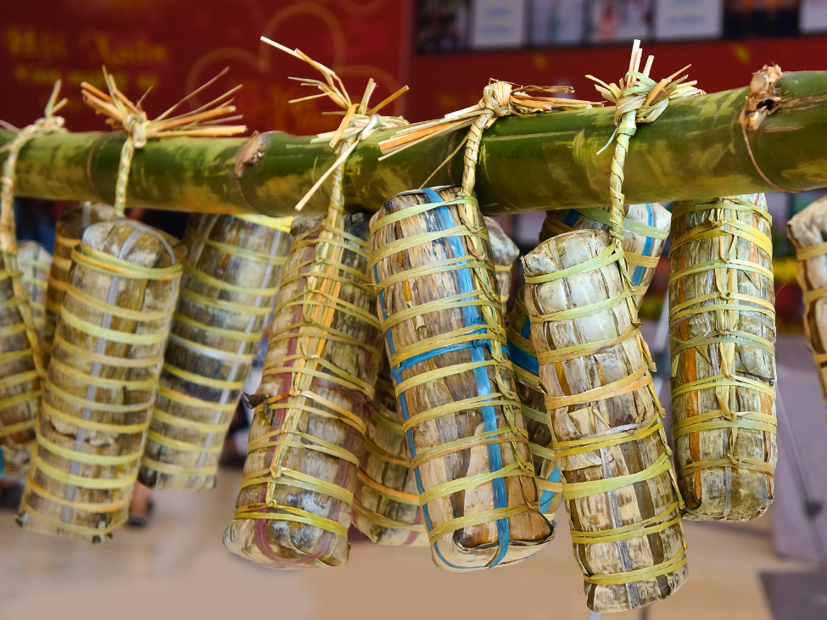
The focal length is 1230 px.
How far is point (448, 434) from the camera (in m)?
0.861
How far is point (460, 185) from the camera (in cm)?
91.7
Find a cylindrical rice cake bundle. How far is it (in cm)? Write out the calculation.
Position in the image: (455, 381)
Edge pixels: (415, 191), (493, 564)
Span in the image = √((493 - 415)² + (564 - 191)²) = 381 px
Physical span ≈ 27.0 cm
Distance from the camera = focal length × physical span / span in the image = 1230 × 27.0 / 381 = 87.2 cm
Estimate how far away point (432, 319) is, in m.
0.875
